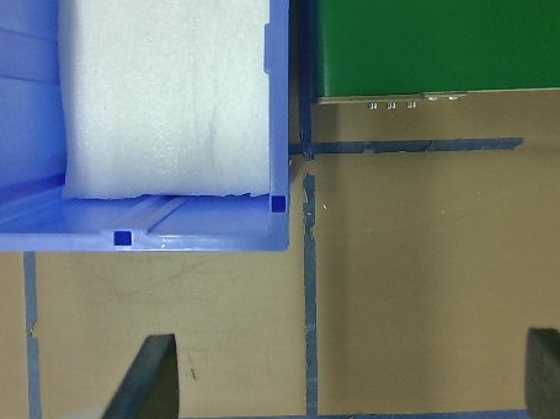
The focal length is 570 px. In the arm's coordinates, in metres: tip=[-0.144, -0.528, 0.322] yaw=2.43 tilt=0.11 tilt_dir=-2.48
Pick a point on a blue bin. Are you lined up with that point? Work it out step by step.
Blue bin: at (10, 114)
Where the gripper would land: (312, 206)
Gap right in the picture ≈ -0.206 m
Gap up in the picture ≈ 0.078 m
Picture right, in the arm's axes = (cos(yaw), sin(yaw)) = (cos(2.43), sin(2.43)) = (-0.757, 0.653)
Picture up, in the arm's axes = (-sin(yaw), cos(yaw)) = (-0.653, -0.757)
Move = gap right × picture right + gap up × picture up = -0.206 × (-0.757, 0.653) + 0.078 × (-0.653, -0.757) = (0.105, -0.194) m
New position = tip + move = (-0.144, -0.528) + (0.105, -0.194) = (-0.039, -0.722) m
Length of the move = √(0.105² + (-0.194)²) = 0.221 m
Lined up (within 0.02 m)? 0.221 ≥ 0.02, so no
